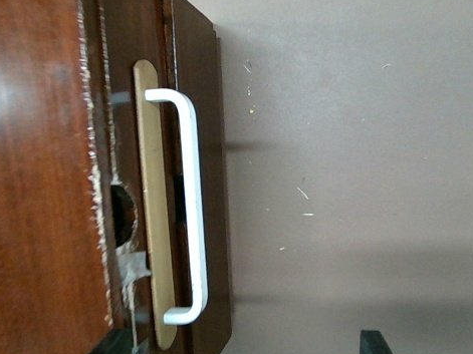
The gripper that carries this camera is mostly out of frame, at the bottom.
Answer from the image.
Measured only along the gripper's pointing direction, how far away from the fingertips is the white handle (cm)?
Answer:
Roughly 10.0 cm
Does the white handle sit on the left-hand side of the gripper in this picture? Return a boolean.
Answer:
True
